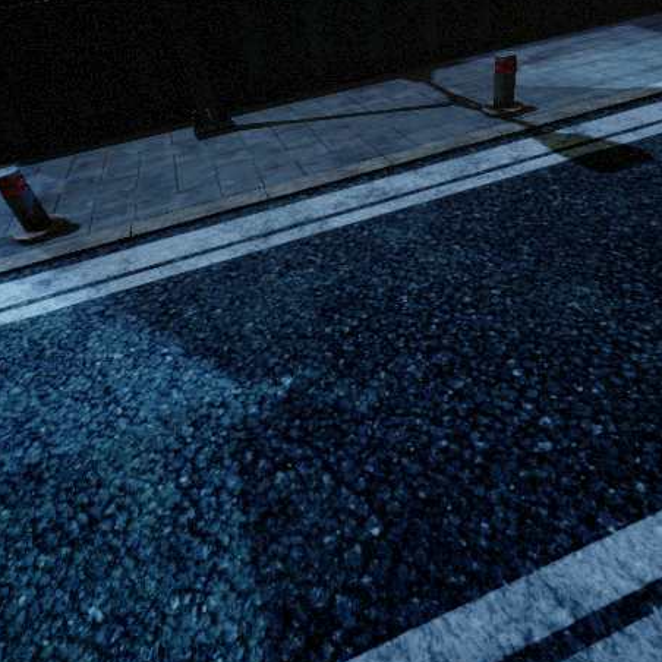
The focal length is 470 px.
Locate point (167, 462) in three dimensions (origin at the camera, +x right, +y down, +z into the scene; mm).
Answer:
(-775, 621, 2339)

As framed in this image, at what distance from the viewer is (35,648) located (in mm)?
1831

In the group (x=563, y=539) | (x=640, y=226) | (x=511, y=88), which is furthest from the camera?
(x=511, y=88)

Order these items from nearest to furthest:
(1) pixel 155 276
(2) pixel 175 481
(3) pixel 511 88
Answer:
1. (2) pixel 175 481
2. (1) pixel 155 276
3. (3) pixel 511 88

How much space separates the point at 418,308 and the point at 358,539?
1.43 m

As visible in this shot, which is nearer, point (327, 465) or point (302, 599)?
point (302, 599)

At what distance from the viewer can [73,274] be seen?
3877 millimetres

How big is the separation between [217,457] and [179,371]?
2.33 ft

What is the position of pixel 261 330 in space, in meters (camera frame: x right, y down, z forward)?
(-0.43, -0.01, 2.96)

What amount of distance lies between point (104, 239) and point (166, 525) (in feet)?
9.76

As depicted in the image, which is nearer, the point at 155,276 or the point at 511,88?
the point at 155,276

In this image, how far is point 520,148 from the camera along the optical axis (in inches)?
171

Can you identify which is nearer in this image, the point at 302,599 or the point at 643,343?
the point at 302,599

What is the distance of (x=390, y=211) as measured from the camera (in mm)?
3827

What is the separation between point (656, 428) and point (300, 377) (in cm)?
171

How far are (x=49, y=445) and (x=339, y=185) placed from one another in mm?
3125

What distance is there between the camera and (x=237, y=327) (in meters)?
3.02

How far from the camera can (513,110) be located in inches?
195

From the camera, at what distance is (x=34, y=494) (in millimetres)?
2341

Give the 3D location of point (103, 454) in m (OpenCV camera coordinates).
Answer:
(-1.12, 0.61, 2.44)

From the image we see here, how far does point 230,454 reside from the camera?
230 centimetres

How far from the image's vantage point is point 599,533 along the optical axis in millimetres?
1734

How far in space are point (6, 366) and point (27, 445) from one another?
80 centimetres
